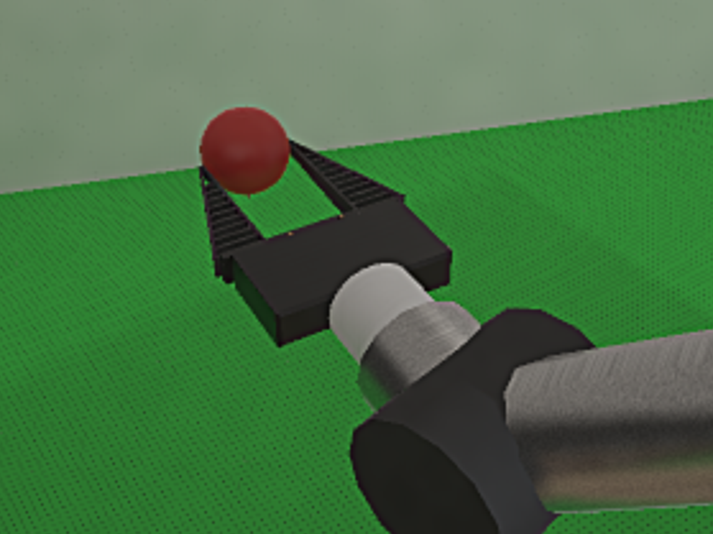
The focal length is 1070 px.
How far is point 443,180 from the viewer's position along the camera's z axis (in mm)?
2524

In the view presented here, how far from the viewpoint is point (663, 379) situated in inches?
17.11

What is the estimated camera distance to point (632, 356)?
1.493 ft

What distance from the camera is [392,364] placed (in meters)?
0.532

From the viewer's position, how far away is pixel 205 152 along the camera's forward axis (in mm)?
702

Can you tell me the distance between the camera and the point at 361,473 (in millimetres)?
522
